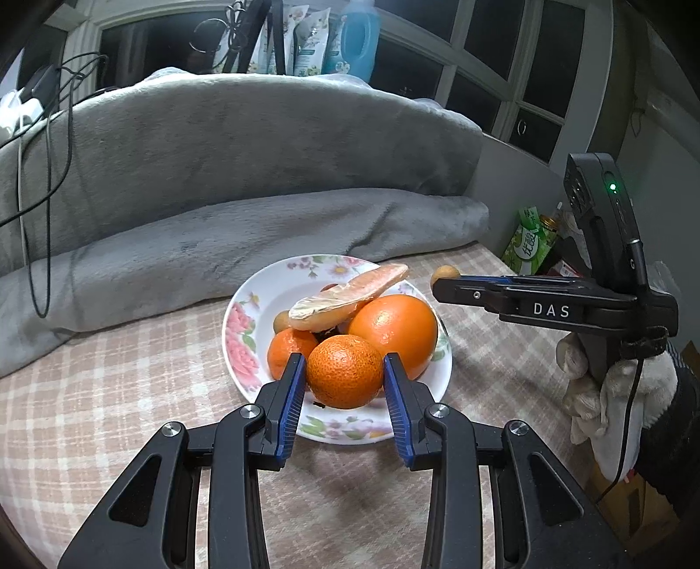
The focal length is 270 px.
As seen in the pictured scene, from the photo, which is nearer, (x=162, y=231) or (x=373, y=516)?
(x=373, y=516)

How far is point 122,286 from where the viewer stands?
170 millimetres

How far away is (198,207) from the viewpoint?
22.1cm

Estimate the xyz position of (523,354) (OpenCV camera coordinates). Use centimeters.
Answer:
(20.4, 7.3, 25.3)

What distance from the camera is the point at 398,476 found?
15.0 cm

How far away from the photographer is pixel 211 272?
21.6 centimetres

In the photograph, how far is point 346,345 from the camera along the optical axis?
4.56 inches

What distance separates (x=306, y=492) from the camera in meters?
0.135

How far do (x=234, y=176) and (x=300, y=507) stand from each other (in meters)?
0.271

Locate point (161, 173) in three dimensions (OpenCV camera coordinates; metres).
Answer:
(-0.160, -0.102, 0.178)

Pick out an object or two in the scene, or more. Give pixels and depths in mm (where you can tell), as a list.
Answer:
- pomelo wedge (350,293): 191 mm
- small brown round fruit (445,275): 197 mm
- small tangerine (287,350)
- white floral plate (245,346): 180 mm
- green carton (530,241): 598 mm
- rolled grey blanket (219,237): 215 mm

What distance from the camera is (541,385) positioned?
22.1 centimetres

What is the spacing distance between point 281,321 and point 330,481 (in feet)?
0.402

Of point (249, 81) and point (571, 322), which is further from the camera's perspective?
point (249, 81)

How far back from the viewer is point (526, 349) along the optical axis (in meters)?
0.261

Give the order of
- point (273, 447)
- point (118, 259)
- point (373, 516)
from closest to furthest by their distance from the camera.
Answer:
1. point (273, 447)
2. point (373, 516)
3. point (118, 259)

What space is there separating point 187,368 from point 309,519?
0.467 ft

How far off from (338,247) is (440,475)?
0.250 metres
